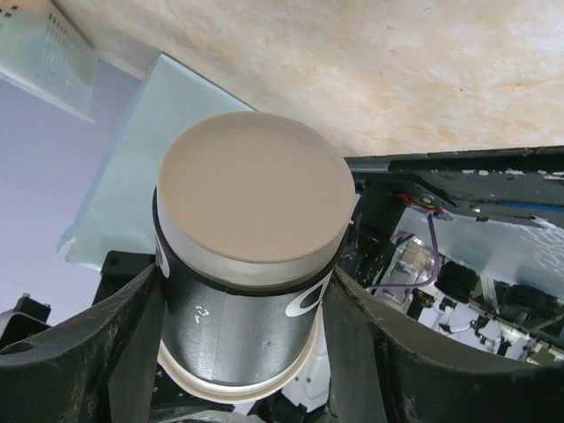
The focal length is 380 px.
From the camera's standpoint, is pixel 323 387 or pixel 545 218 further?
pixel 323 387

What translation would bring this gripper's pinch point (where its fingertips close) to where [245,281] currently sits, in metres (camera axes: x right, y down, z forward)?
(0.004, -0.002, -0.041)

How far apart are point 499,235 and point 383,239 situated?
149mm

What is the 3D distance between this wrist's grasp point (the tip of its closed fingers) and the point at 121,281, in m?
0.169

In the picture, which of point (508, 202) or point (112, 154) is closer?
point (508, 202)

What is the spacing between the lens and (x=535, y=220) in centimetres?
38.0

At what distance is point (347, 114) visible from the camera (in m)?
0.362

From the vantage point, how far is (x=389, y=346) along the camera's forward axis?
0.240ft

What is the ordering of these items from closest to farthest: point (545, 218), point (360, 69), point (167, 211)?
point (167, 211) < point (360, 69) < point (545, 218)

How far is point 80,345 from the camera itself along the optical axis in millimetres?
67

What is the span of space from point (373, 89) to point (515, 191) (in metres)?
0.168

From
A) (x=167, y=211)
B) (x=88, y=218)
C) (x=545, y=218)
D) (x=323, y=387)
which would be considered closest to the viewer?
(x=167, y=211)

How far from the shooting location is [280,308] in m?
0.117

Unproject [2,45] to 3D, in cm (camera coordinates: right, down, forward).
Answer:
(-29.4, -17.4, 37.7)

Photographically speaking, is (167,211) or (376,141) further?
(376,141)

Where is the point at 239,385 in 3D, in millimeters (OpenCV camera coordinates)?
(-18, 71, 154)

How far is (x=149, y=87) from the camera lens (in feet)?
1.433

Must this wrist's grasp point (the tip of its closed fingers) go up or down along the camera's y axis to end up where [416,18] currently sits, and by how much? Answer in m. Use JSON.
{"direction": "up", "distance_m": 0.116}

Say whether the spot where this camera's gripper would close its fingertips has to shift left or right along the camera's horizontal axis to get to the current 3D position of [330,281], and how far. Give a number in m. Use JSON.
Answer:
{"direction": "right", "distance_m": 0.029}

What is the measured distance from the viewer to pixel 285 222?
0.108 meters

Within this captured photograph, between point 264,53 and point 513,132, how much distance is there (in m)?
0.192

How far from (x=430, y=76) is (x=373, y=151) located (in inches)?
8.10

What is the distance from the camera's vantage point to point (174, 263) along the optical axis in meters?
0.112

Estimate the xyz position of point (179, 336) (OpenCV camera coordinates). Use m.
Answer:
(-0.038, 0.046, 0.139)

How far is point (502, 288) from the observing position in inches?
34.60

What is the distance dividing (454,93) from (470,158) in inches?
4.89
